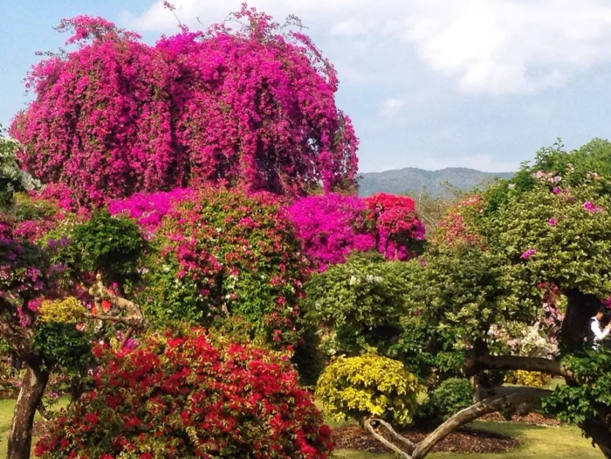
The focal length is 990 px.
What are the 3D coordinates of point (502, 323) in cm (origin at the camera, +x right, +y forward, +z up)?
(168, 858, -80)

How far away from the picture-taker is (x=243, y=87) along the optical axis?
99.1ft

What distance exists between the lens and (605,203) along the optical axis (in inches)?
342

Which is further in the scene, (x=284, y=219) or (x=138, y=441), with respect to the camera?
(x=284, y=219)

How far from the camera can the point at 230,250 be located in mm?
18810

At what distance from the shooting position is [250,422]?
1246 centimetres

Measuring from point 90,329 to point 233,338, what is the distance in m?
3.62

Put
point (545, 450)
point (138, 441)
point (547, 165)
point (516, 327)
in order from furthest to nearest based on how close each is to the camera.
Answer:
point (547, 165)
point (545, 450)
point (138, 441)
point (516, 327)

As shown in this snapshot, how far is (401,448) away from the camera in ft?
29.3

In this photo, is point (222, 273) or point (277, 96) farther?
point (277, 96)

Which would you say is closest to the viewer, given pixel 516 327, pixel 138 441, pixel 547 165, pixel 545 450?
pixel 516 327

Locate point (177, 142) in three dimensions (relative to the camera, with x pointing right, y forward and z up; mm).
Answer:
(-3954, 30421, 2701)

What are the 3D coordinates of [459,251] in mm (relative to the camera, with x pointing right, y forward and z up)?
(1361, 8878, -193)

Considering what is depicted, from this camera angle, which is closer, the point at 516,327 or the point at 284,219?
the point at 516,327

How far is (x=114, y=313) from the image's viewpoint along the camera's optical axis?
18725 mm

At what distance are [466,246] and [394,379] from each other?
23.4 ft

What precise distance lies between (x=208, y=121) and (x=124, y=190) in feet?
11.1

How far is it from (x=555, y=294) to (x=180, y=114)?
22.9 metres

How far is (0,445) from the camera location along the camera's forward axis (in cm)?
1793

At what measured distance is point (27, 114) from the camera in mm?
31446

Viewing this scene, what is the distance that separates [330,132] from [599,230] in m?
23.4

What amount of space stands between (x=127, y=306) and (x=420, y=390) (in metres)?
5.19

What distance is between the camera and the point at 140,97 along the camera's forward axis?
1199 inches
